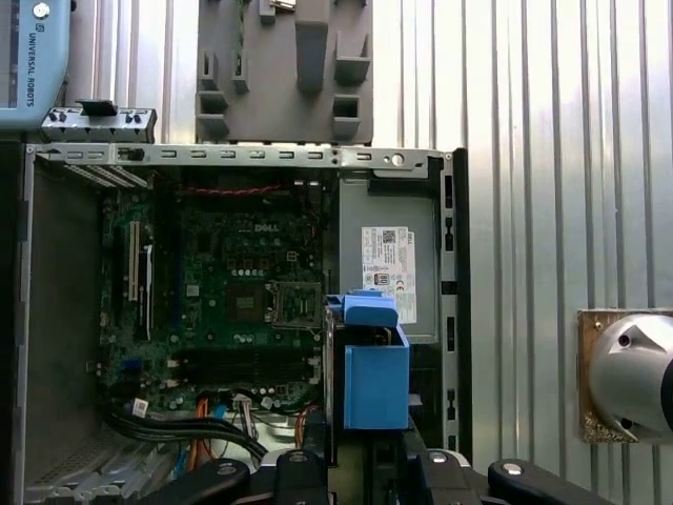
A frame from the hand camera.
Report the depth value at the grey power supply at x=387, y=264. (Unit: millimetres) Maybe 334 mm.
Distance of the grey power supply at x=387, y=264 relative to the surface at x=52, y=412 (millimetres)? Around 322 mm, point to point.
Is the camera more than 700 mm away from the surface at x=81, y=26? No
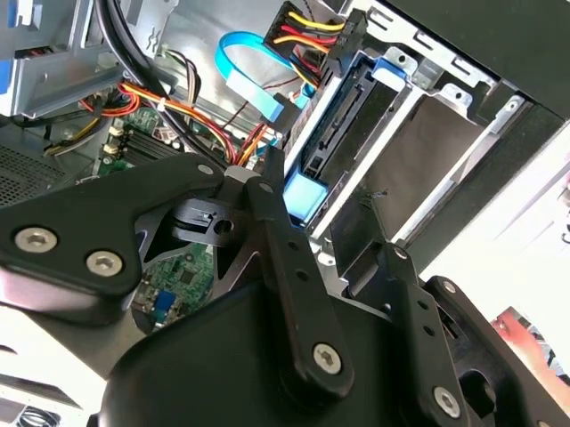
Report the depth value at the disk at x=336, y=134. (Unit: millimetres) Maybe 199 mm.
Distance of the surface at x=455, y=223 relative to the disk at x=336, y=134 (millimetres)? Around 85 mm, point to point.
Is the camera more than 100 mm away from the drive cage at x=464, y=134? Yes
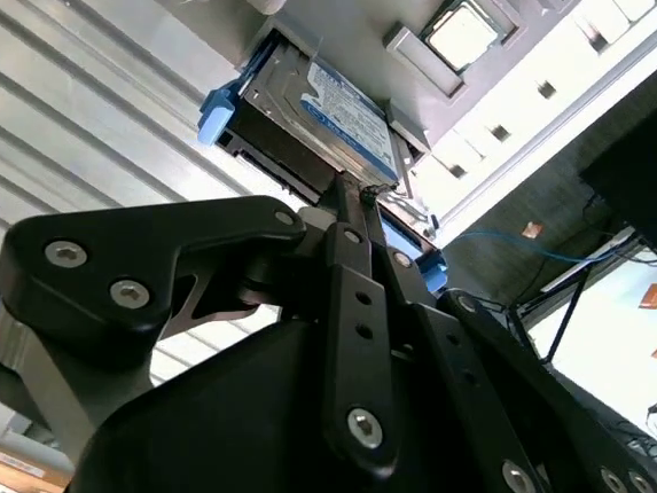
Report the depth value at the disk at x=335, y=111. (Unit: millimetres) Maybe 217 mm.
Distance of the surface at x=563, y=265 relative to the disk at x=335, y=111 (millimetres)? Around 1264 mm, point to point.
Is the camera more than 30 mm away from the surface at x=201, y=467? Yes
